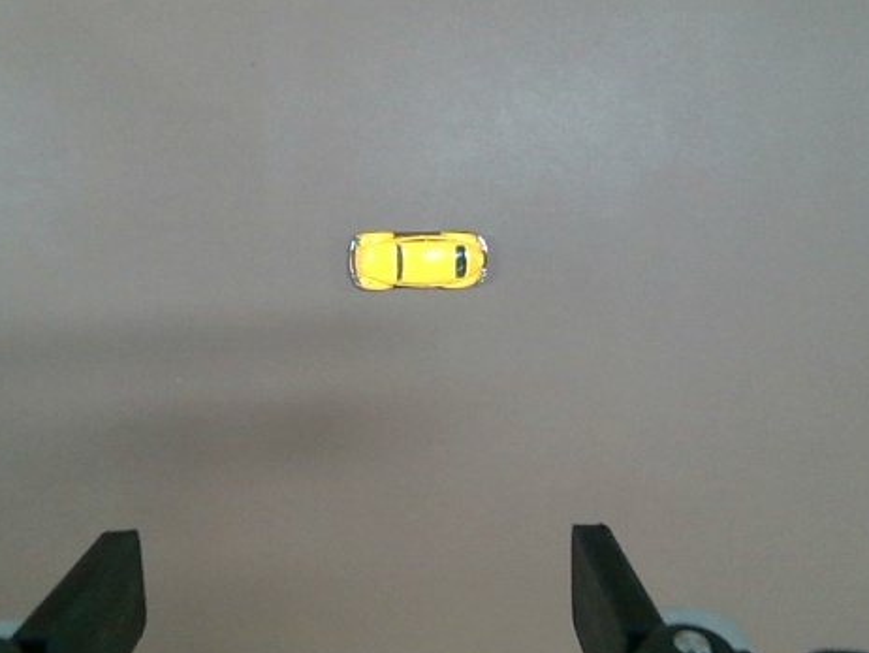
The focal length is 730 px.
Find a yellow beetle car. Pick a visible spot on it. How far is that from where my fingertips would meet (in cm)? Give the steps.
Where the fingertips would meet: at (360, 537), depth: about 16.4 cm
Yellow beetle car: at (386, 258), depth: about 58.7 cm
Forward = object depth - fingertip depth = 58.7 - 16.4 = 42.3 cm
Right of the fingertips: about -0.7 cm
Down from the fingertips: about -7.0 cm
Distance = sqrt(forward^2 + right^2 + down^2) = sqrt(42.3^2 + (-0.7)^2 + (-7.0)^2) = 42.9 cm
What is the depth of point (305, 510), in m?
0.639
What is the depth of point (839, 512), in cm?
62.7
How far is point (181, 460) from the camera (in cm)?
63.8
